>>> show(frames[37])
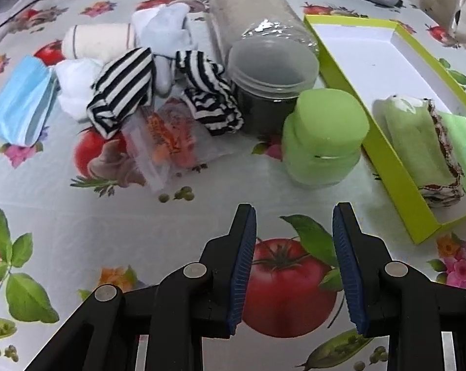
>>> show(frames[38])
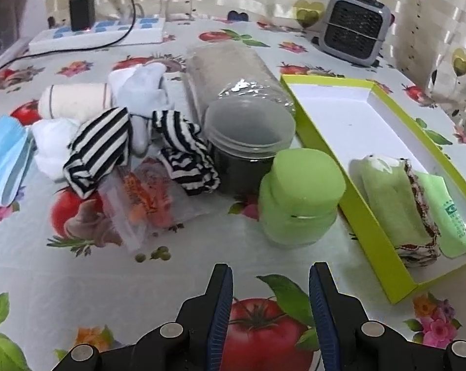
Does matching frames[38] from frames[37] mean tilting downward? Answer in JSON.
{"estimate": "no"}
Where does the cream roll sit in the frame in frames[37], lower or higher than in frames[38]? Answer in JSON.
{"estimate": "higher"}
